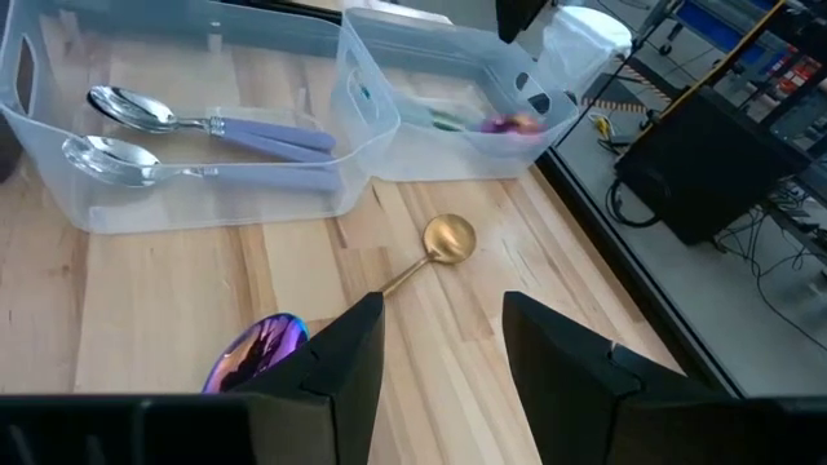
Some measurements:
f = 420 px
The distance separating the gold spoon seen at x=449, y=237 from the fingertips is 21 cm.
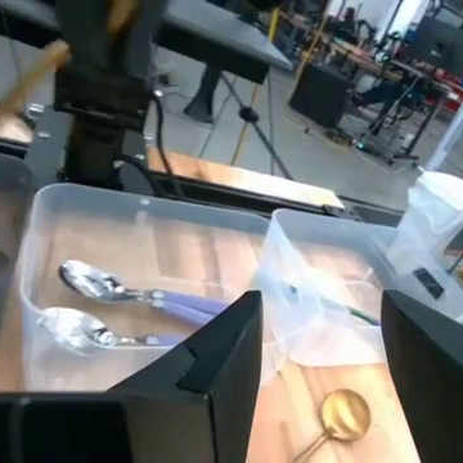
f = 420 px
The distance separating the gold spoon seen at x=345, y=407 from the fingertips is 25 cm.
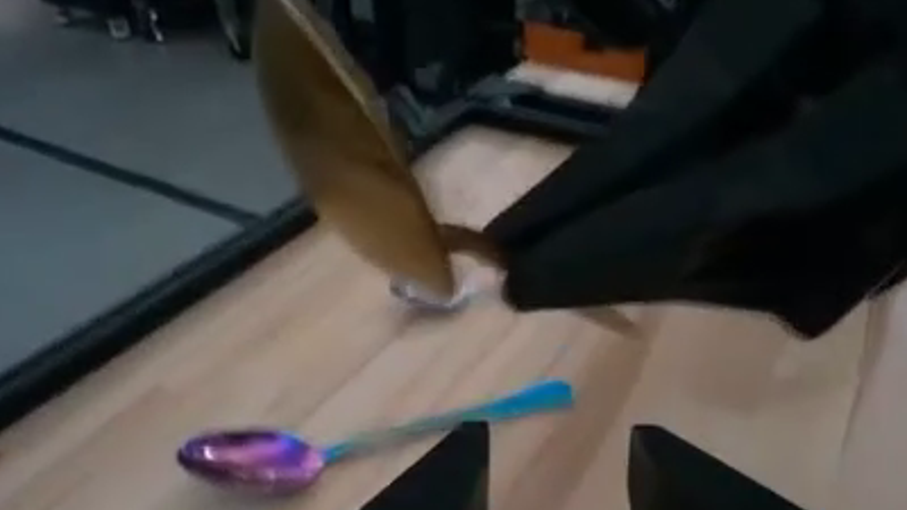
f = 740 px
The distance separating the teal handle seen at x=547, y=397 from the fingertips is 31 cm.
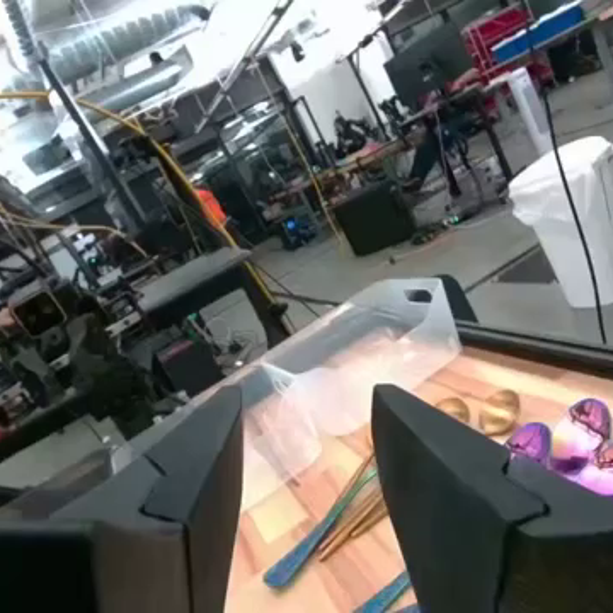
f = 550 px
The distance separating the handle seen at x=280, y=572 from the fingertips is 34 cm.
